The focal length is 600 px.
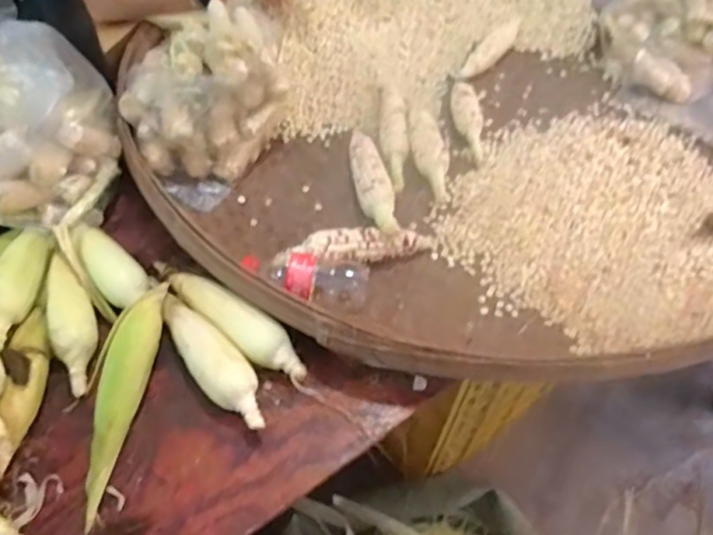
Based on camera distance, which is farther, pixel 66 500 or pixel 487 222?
pixel 487 222

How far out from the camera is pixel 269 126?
0.977m

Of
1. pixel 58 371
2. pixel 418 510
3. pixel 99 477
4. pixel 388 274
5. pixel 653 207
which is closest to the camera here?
pixel 99 477

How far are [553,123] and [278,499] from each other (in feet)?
2.495

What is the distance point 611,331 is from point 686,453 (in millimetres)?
861

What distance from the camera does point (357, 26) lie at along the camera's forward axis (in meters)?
1.138

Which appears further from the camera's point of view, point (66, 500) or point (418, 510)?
point (418, 510)

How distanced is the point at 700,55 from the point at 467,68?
0.441 m

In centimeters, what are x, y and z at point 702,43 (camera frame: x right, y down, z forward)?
(63.8, -41.4, 109.8)

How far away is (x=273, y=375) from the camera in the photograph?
2.395 ft

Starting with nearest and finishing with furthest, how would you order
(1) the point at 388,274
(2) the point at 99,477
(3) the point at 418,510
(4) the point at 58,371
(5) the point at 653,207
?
(2) the point at 99,477, (4) the point at 58,371, (1) the point at 388,274, (5) the point at 653,207, (3) the point at 418,510

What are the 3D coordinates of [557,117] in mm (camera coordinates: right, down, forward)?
(353, -264, 1044)

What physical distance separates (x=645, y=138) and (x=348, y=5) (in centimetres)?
60.9

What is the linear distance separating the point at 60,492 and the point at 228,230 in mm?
387

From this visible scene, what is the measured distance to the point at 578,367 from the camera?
2.241 feet

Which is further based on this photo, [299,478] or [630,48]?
[630,48]

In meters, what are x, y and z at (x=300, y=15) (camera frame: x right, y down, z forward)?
(-0.105, -0.472, 1.115)

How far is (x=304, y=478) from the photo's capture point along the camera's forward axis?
2.191 ft

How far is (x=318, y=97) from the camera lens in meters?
1.024

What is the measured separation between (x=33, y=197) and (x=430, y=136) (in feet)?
1.888

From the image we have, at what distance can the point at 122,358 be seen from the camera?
2.255ft

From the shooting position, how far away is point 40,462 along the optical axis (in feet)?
2.191

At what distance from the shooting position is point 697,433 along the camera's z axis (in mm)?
1443
